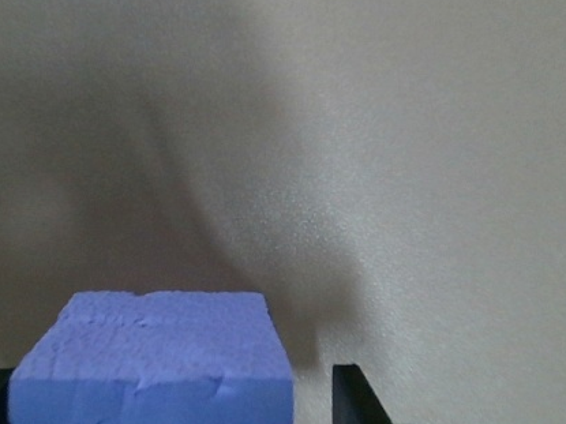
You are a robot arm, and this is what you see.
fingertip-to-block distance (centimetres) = 6
